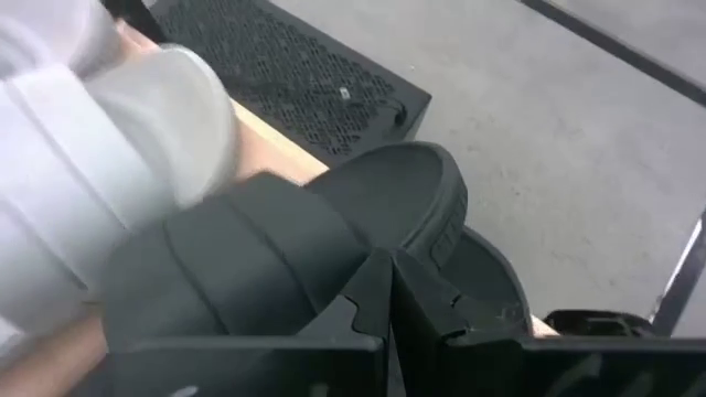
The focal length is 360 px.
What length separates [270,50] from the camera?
722 millimetres

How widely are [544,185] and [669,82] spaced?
27.98 inches

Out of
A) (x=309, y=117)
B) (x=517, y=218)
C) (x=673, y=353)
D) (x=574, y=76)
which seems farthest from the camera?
(x=574, y=76)

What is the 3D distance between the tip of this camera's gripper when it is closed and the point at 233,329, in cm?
4.9

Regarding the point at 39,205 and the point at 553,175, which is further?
the point at 553,175

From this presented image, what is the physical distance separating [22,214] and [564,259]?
53.50 inches

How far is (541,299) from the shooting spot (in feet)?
3.792

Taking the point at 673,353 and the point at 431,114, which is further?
the point at 431,114

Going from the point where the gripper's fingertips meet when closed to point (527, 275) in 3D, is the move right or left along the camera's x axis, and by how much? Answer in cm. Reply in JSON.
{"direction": "right", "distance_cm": 56.2}

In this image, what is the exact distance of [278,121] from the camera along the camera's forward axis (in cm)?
67.4

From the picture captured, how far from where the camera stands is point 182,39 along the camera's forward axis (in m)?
0.724

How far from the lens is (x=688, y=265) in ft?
3.910

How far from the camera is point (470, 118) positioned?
134.3 cm

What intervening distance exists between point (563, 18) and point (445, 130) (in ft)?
2.459

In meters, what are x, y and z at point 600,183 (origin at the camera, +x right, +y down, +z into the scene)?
(0.881, -0.060, 1.273)

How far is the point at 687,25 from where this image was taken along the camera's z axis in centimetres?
147.5

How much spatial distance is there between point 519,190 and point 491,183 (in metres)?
0.098

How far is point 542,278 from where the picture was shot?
1.175m

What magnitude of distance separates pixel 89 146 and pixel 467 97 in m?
1.387

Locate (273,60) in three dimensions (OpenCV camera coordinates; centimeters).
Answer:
(-16.2, -28.0, 71.6)

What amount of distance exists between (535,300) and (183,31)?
122.8cm

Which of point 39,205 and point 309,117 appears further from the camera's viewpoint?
point 309,117

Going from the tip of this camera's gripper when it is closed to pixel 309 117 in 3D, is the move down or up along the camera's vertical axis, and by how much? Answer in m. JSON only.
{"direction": "up", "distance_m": 0.175}

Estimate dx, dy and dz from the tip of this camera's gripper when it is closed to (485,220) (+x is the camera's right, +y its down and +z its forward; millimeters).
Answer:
(441, 49, 1121)

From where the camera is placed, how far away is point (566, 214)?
1238 millimetres

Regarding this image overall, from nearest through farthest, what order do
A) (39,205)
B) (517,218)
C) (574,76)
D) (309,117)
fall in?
(39,205), (309,117), (517,218), (574,76)

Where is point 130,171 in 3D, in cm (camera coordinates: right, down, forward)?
(-9.3, -1.2, 14.9)
